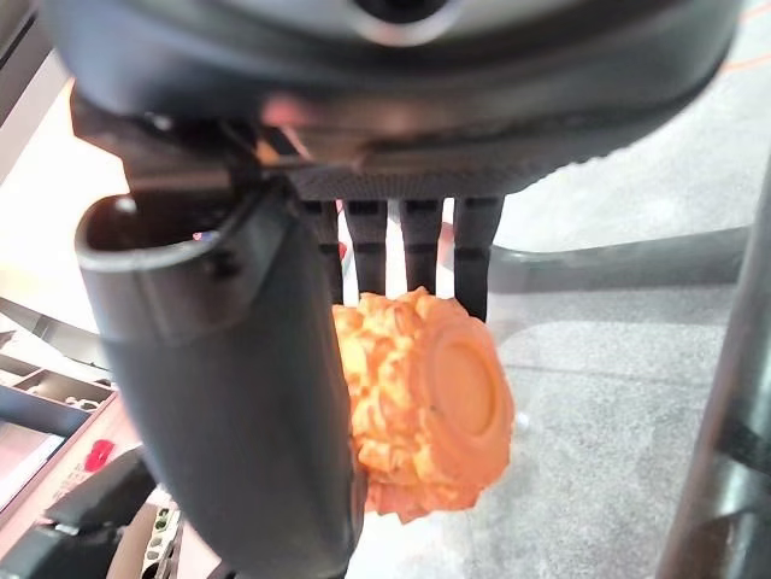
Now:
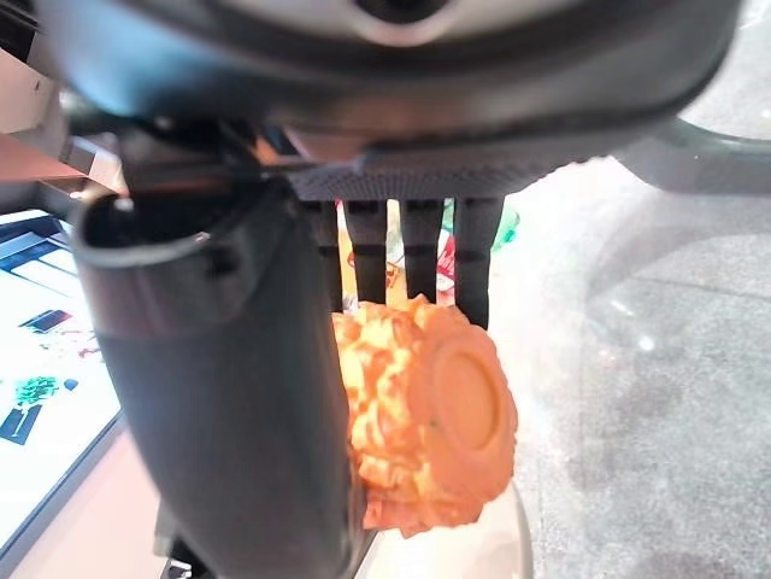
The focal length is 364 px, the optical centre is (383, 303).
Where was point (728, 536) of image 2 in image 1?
out of view
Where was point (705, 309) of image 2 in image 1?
[537, 386]
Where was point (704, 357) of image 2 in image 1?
[546, 429]
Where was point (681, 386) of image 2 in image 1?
[536, 460]
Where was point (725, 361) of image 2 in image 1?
[561, 430]
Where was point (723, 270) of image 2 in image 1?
[542, 352]
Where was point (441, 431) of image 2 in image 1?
moved
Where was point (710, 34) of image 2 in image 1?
on the gripper
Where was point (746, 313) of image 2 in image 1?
[565, 385]
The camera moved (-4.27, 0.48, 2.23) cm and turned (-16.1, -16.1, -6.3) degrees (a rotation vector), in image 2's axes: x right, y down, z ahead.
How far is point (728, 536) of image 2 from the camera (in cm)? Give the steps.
Match in image 1: out of view, so can't triangulate
Depth by eye ≈ 39.7 cm
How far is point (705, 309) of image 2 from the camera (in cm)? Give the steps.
Match in image 1: (537, 386)
Lens distortion: small
Corrected for the turn = (537, 386) rotated by (16.1, 16.1, 6.3) degrees = (663, 312)
Disparity in x = 663 − 705 = -42 px
Pixels from centre = 663 − 383 = 280 px
Depth = (focal length × move right − pixels from centre × move ahead) ÷ disparity = (364 × (-4.27) − 280 × 2.23) ÷ (-42) = (-1554.28 − 624.4) ÷ (-42) = -2178.68 ÷ (-42) = 51.9 cm
